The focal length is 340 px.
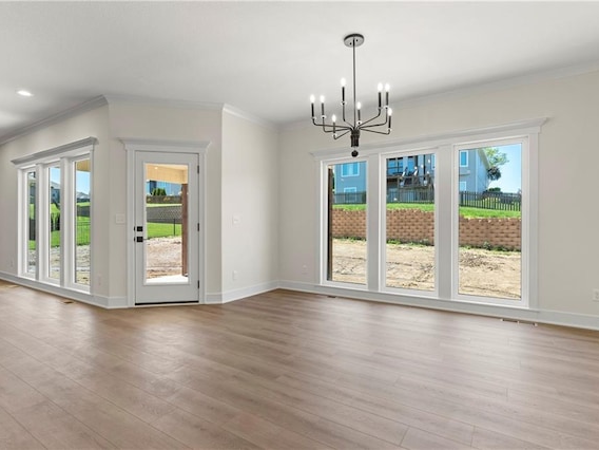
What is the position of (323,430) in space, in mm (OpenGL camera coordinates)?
(137, -1182, -1941)

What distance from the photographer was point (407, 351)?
312 centimetres

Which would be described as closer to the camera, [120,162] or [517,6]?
[517,6]

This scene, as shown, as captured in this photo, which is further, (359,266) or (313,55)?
(359,266)

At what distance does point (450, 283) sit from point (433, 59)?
2.83m

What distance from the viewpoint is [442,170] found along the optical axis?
4.69 m

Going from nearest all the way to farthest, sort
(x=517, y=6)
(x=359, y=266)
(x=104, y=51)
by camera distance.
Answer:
(x=517, y=6) < (x=104, y=51) < (x=359, y=266)

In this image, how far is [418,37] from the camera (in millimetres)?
3169

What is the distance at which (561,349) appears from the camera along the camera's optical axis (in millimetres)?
3156

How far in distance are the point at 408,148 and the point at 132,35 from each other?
12.1 ft

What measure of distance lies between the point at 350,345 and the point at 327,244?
268 centimetres

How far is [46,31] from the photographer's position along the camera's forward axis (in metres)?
3.05

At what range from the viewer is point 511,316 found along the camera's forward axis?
13.7ft

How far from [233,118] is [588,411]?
513 centimetres

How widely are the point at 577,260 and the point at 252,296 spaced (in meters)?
4.34

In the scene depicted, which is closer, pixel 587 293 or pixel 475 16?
pixel 475 16

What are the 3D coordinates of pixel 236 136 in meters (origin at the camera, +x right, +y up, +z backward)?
(-1.00, 1.40, -5.36)

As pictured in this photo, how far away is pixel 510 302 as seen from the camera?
4264 millimetres

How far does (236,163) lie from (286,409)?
3963mm

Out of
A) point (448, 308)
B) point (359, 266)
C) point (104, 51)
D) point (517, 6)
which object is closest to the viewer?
point (517, 6)

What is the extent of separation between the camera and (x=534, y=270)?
4.05 m

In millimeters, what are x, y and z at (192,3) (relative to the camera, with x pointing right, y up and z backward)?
(-844, 1743, -2666)

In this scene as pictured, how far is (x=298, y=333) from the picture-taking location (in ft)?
12.0
